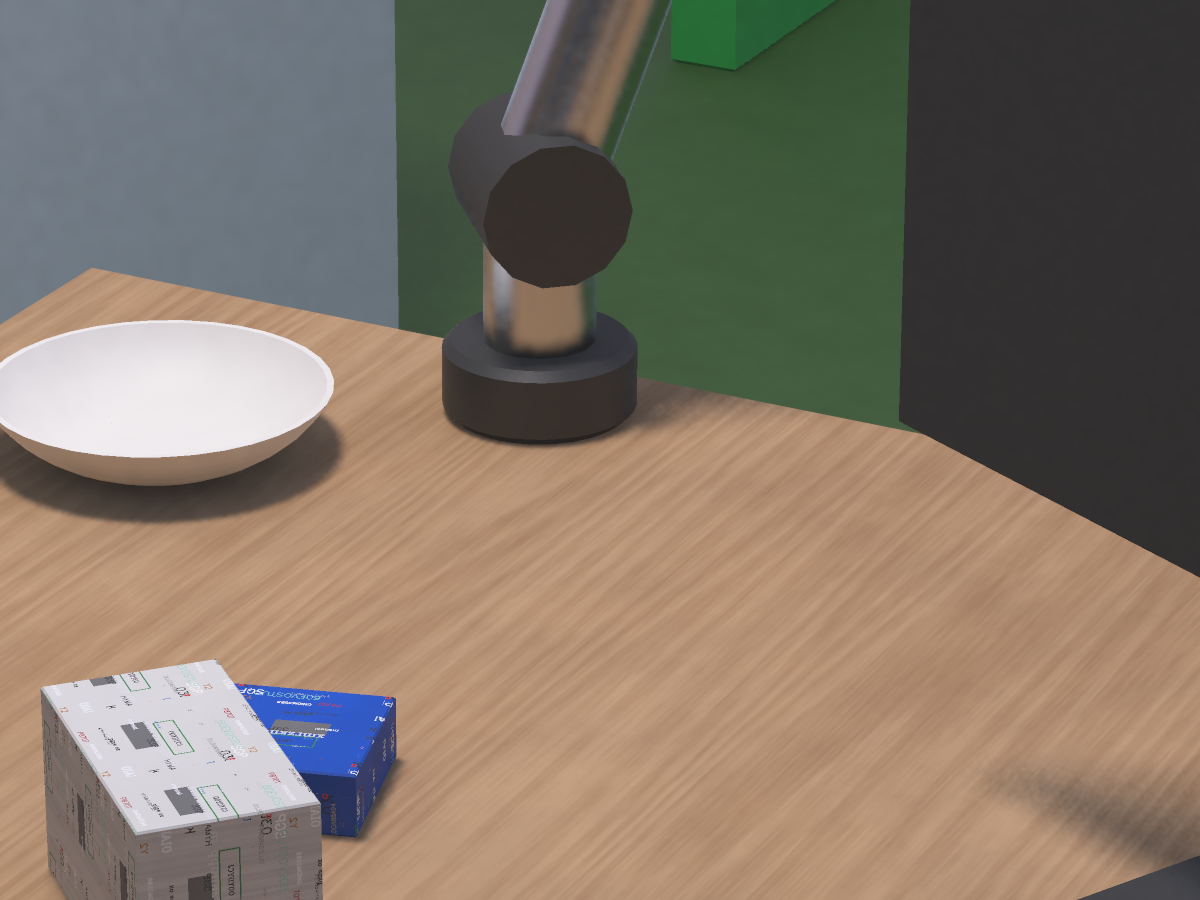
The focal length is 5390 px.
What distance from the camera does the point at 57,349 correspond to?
2402mm

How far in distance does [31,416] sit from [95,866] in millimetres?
465

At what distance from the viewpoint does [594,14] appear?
231.8cm

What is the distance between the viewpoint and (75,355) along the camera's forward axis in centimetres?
240.6

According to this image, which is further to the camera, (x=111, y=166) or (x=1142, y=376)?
(x=111, y=166)

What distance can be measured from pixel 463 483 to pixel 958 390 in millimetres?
386

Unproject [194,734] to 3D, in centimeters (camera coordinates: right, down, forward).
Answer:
(-14.6, 10.3, 194.6)

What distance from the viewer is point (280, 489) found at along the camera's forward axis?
7.643 ft

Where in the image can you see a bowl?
(161,399)

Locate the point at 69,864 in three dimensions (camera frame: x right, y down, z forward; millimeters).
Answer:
(-195, 152, 1978)

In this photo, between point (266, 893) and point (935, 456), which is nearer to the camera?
point (266, 893)

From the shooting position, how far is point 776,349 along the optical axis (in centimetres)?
421.7

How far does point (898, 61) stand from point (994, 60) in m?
2.904

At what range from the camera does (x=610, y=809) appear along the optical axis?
205.7cm

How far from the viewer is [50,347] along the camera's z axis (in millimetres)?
2400

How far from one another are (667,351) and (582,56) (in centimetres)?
189.2

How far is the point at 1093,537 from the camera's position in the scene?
2.287 meters

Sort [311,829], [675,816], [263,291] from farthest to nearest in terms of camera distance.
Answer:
[263,291]
[675,816]
[311,829]
